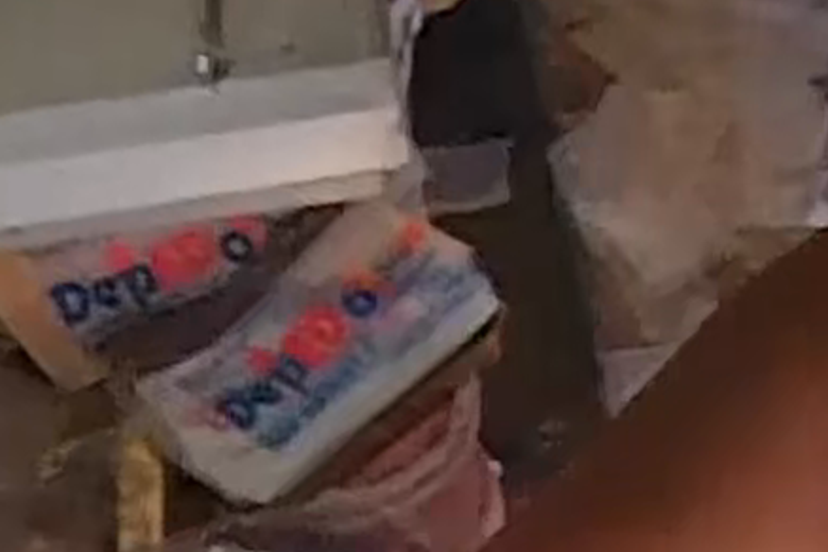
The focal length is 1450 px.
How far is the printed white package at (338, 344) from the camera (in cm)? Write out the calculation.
Opposite edges: (177, 466), (465, 245)
Physical span ≈ 28.2 cm
Span in the image = √((465 − 177)² + (466 − 245)²) = 363 px
Depth = focal length × physical span / span in the image = 1450 × 28.2 / 363 = 112.6 cm
